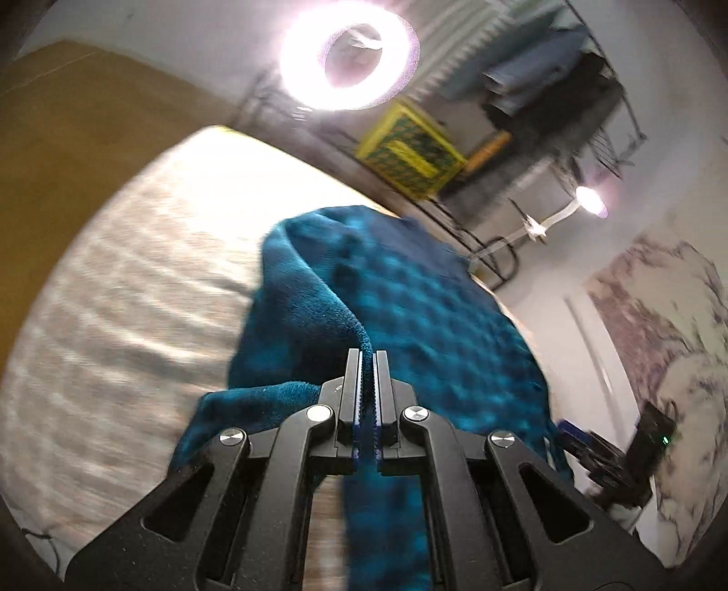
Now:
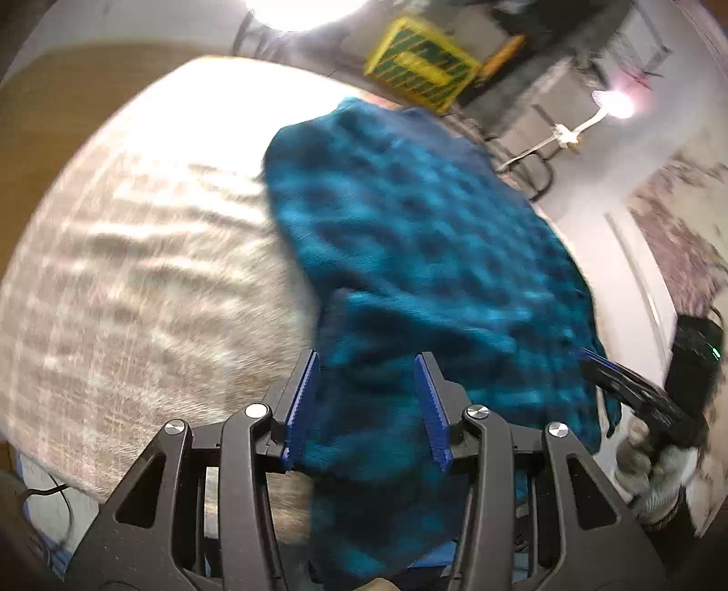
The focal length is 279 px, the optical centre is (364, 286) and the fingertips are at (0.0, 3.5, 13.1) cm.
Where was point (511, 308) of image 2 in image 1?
[478, 415]
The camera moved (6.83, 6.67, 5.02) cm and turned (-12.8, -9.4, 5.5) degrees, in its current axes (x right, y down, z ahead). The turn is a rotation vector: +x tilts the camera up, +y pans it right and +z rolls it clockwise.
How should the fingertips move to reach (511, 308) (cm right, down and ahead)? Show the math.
In image 1: (478, 415)
Lens distortion: too large to triangulate
Depth ≈ 31.7 cm
Right of the camera ≈ 18.6 cm
Down from the camera ≈ 2.9 cm
Offset = (right, down, depth) − fingertips = (18.6, 2.9, 31.7) − (0.0, 3.5, 13.1) = (18.6, -0.6, 18.6) cm
Between the fingers? no
